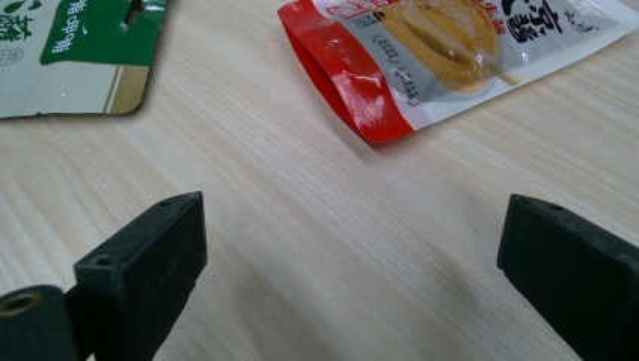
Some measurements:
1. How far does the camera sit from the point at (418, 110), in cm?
13.6
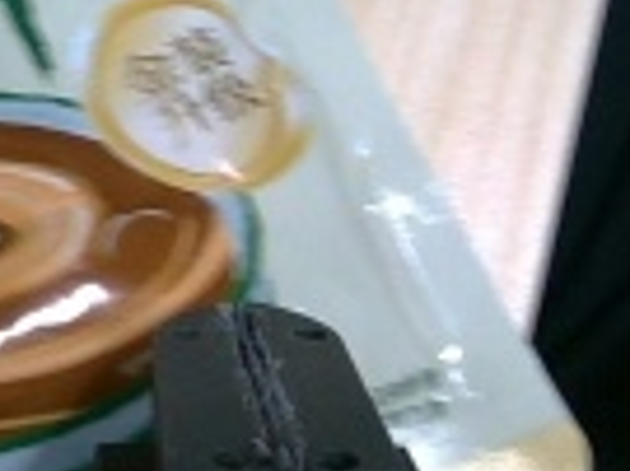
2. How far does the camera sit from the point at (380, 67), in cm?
14.6
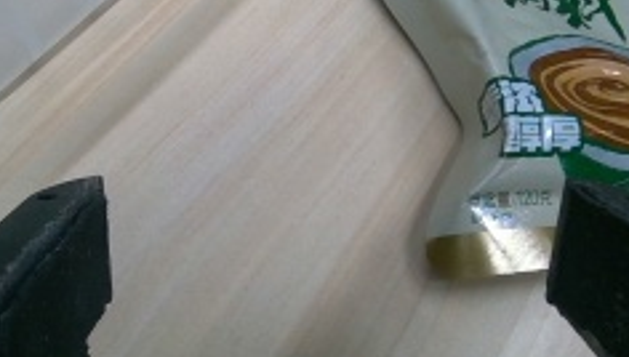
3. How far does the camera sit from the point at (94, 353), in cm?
13.3
